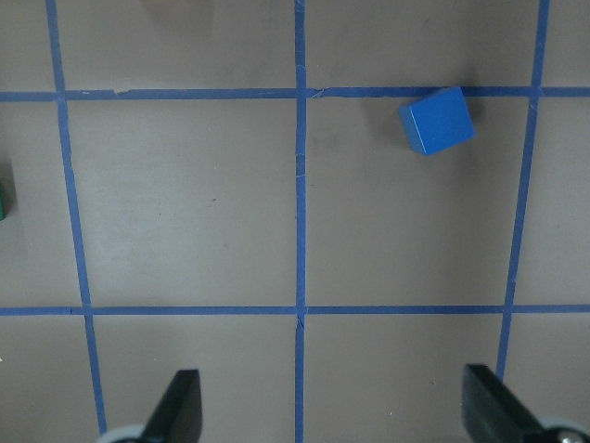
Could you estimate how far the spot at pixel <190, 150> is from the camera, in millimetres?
455 mm

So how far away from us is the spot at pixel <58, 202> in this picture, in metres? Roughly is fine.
0.47 m

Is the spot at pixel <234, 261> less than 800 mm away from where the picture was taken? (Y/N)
Y

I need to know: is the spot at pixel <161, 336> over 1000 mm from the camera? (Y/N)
N

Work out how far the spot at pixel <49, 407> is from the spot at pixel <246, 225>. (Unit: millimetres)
343 mm

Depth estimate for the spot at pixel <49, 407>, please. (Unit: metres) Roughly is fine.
0.53 m

